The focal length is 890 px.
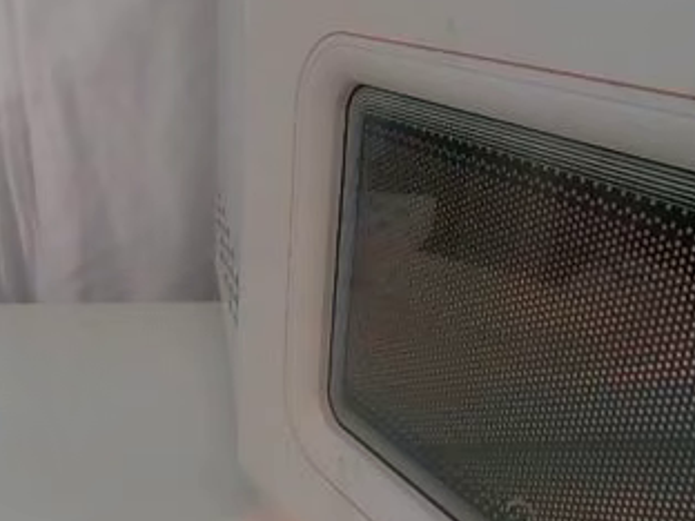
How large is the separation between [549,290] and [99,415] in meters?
0.32

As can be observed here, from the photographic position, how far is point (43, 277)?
0.68 meters

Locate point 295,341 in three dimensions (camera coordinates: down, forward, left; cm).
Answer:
(3.1, 33.0, 2.0)

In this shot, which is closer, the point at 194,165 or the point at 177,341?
the point at 177,341

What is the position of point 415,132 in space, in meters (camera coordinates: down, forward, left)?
(-0.037, 0.260, -0.019)

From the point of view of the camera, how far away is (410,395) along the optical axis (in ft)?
0.90

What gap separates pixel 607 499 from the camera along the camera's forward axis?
20.8cm

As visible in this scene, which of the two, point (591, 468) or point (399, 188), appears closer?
point (591, 468)

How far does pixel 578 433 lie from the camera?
21.5 cm

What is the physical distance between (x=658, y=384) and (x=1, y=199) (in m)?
0.57

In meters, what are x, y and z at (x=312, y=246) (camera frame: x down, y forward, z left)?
(-0.005, 0.313, 0.013)

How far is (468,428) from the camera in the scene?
0.25 meters

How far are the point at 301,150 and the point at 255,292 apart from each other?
0.07 metres

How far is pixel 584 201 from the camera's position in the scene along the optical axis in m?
0.21

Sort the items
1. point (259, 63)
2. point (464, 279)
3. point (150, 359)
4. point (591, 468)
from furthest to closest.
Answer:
point (150, 359) > point (259, 63) > point (464, 279) > point (591, 468)

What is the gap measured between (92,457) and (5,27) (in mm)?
345

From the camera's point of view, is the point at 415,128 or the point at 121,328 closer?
the point at 415,128

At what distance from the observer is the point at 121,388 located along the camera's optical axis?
0.50 m

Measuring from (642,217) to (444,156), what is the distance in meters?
0.07

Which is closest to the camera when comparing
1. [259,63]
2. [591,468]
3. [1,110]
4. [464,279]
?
[591,468]

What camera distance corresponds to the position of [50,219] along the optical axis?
0.66 meters

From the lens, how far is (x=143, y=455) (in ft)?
1.42
